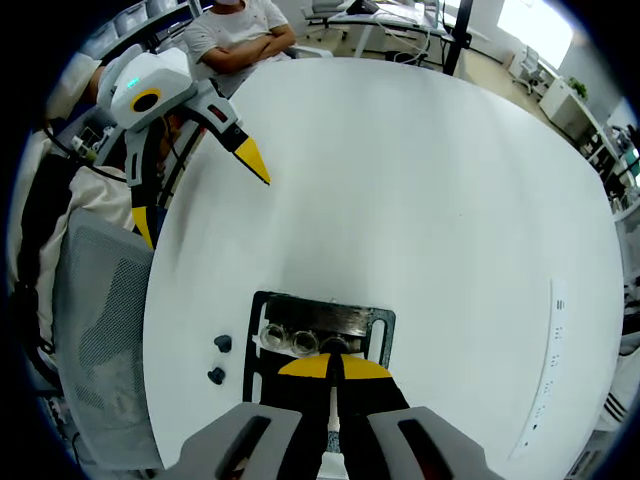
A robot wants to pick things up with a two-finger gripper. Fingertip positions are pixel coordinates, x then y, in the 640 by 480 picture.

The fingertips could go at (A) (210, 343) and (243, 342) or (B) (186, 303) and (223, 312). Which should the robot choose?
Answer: A

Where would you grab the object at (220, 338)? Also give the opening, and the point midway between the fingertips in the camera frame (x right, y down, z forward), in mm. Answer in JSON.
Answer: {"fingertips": [[220, 324], [231, 361]], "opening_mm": 41, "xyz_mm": [-111, 93, 189]}

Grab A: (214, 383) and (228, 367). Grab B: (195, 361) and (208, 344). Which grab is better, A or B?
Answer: A

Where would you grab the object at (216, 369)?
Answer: [[201, 363], [238, 386]]

